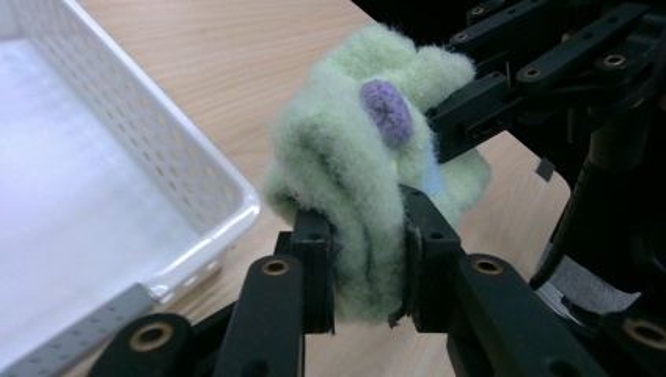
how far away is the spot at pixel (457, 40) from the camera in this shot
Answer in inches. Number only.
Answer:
6.1
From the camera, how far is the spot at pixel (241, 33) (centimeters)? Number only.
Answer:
39.9
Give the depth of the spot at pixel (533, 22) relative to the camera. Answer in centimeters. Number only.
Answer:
15.0
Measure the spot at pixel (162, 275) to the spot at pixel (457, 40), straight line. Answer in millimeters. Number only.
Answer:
163
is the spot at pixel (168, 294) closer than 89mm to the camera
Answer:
no
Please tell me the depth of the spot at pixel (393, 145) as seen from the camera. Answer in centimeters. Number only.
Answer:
8.9
